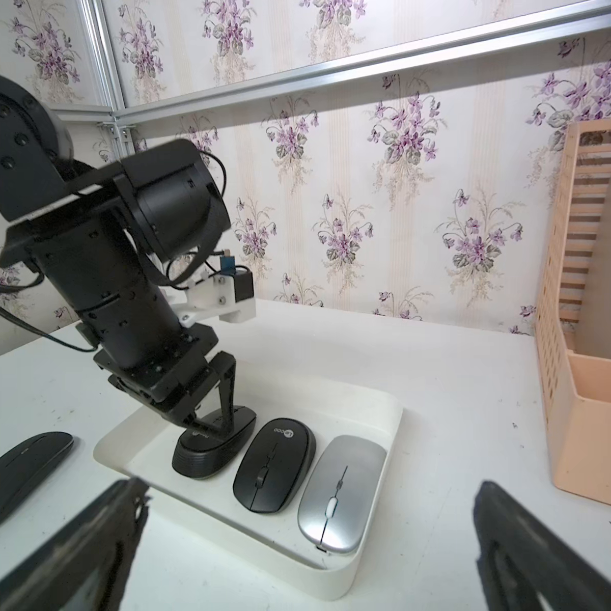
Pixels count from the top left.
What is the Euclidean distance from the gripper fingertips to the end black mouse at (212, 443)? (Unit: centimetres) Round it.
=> 27
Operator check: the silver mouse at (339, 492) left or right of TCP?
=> right
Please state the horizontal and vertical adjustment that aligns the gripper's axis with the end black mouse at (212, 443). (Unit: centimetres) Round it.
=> left 9; down 18
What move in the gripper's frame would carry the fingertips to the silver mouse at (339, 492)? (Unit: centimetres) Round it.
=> right 3; down 17; forward 13
